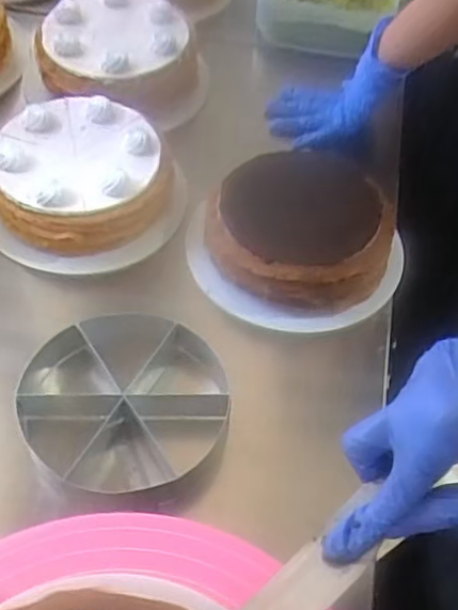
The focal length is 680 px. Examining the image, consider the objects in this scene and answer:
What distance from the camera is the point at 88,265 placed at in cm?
68.6

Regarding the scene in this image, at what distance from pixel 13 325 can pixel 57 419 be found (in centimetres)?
12.2

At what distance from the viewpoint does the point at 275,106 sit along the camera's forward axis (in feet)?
2.750

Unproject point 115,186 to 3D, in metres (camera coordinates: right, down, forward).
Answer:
(-0.105, -0.105, 0.667)

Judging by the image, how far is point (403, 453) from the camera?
30.0 cm

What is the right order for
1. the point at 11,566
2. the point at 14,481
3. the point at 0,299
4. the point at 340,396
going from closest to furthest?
the point at 11,566
the point at 14,481
the point at 340,396
the point at 0,299

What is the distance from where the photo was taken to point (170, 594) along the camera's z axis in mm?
357

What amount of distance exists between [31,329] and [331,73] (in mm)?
528

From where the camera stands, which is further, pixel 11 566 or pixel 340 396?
pixel 340 396

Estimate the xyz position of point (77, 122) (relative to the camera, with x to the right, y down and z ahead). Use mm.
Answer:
(-154, -178, 739)

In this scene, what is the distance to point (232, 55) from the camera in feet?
3.087

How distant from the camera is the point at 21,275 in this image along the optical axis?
0.690 metres

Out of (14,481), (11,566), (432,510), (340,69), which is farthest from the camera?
(340,69)

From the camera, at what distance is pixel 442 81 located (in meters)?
0.748

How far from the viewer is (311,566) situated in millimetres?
315

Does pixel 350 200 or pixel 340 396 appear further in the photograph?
pixel 350 200

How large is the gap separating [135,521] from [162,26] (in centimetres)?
65.0

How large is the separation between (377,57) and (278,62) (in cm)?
21.3

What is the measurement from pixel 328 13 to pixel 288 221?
336 mm

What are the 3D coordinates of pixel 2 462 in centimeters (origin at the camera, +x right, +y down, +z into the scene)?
(-18.7, 13.0, 54.9)

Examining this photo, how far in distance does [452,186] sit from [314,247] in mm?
203

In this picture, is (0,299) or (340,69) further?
(340,69)

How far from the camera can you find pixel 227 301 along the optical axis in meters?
0.666
